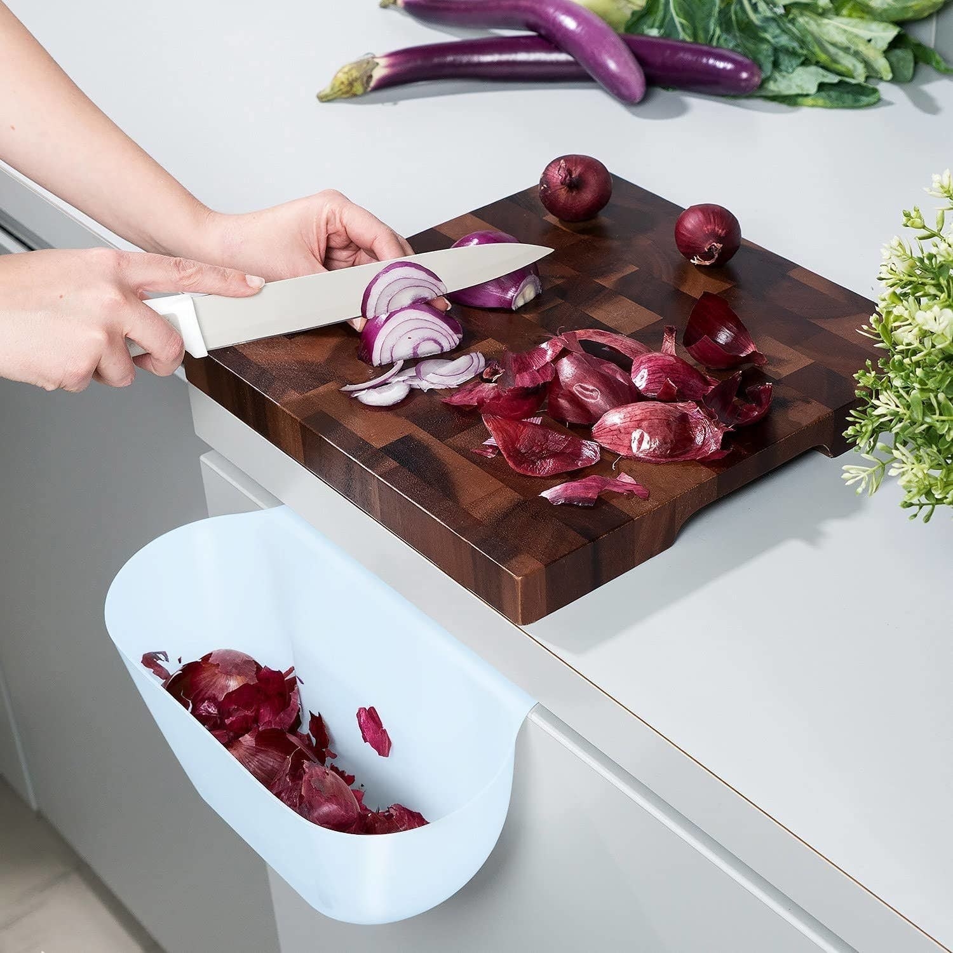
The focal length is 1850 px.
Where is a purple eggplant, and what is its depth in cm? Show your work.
Pixel: (546, 65)
Edge pixels: (340, 68), (756, 65)
Apparent span = sqrt((756 - 340)^2 + (68 - 65)^2) = 416 px
True span: about 30.2 cm
Distance = focal length * true span / apparent span = 1850 * 30.2 / 416 = 134.3 cm
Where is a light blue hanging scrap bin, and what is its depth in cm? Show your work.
Pixel: (337, 676)
Edge pixels: (169, 533), (478, 867)
Apparent span = sqrt((478 - 169)^2 + (867 - 533)^2) = 455 px
True span: about 24.4 cm
Distance = focal length * true span / apparent span = 1850 * 24.4 / 455 = 99.2 cm
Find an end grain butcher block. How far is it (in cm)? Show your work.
Pixel: (506, 502)
Edge pixels: (297, 459), (868, 316)
Apparent span = sqrt((868 - 297)^2 + (459 - 316)^2) = 589 px
True span: about 30.9 cm
Distance = focal length * true span / apparent span = 1850 * 30.9 / 589 = 97.1 cm
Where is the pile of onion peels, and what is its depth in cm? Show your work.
Pixel: (567, 380)
Edge pixels: (361, 338), (762, 419)
Apparent span = sqrt((762 - 361)^2 + (419 - 338)^2) = 409 px
True span: about 21.2 cm
Distance = focal length * true span / apparent span = 1850 * 21.2 / 409 = 95.9 cm
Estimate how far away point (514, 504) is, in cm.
90.9
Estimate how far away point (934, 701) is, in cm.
84.0
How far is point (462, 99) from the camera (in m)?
1.357
